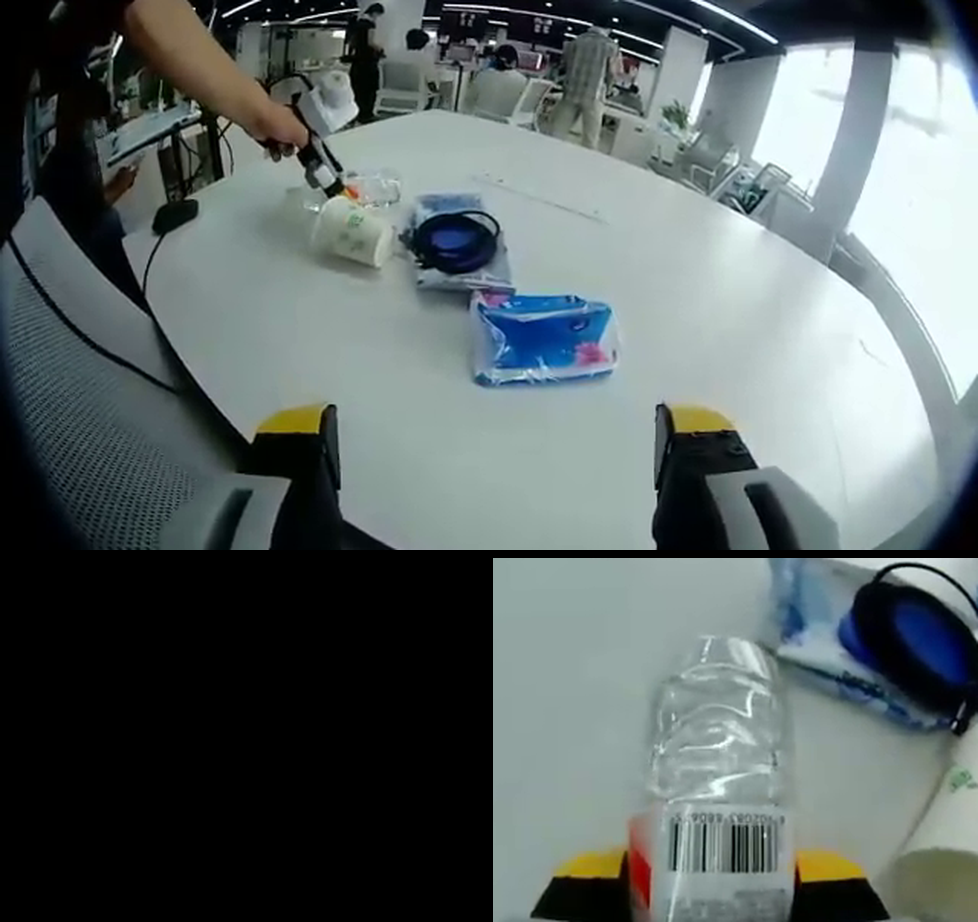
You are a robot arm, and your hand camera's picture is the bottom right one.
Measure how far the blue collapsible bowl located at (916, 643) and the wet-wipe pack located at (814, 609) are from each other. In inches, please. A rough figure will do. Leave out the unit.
3

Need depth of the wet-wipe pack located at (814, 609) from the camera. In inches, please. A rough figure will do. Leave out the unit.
7

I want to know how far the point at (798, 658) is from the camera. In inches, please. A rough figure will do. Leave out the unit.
6

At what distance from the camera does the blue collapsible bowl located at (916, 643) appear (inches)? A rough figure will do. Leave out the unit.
7

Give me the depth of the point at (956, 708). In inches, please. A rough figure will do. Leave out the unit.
6

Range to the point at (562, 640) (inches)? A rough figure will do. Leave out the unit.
7

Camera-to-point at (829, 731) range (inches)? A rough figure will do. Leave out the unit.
6

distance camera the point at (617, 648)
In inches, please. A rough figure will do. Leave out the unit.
7

